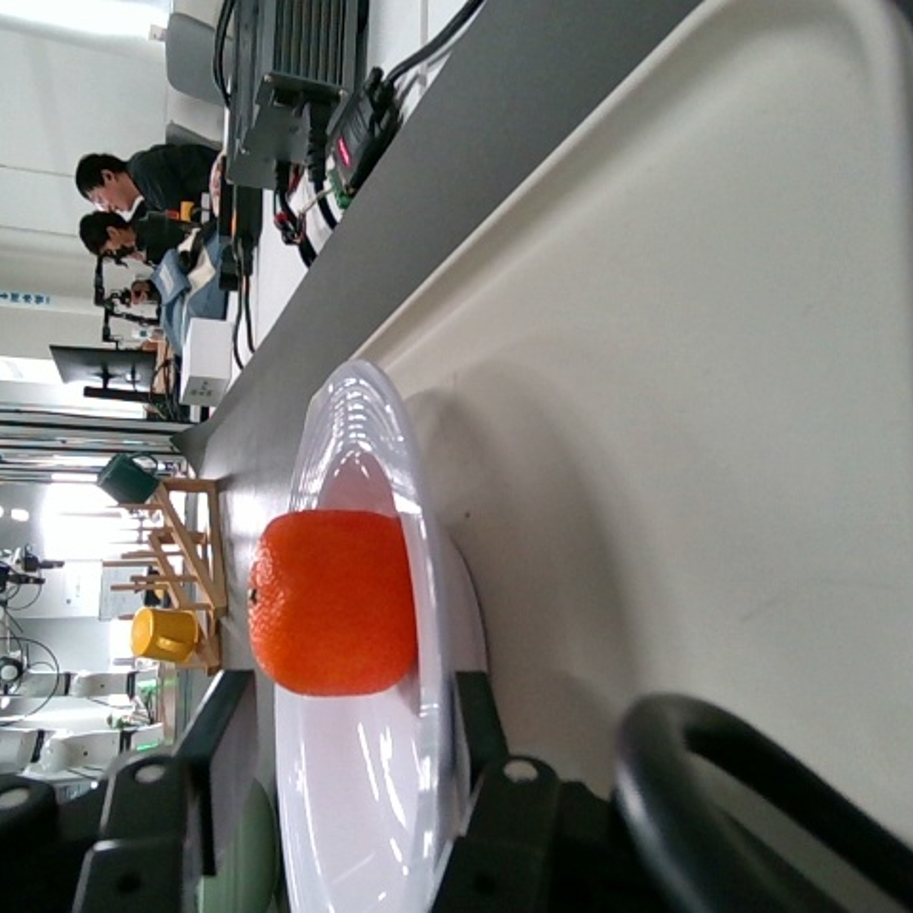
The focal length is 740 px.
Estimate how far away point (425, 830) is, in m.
0.16
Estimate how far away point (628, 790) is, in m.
0.11
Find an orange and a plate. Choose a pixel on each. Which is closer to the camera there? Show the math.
Orange: pixel (330, 598), depth ~ 23.3 cm
Plate: pixel (371, 780), depth ~ 27.9 cm
Comparison: 23.3 < 27.9
Closer: orange
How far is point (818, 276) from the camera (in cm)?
11.7
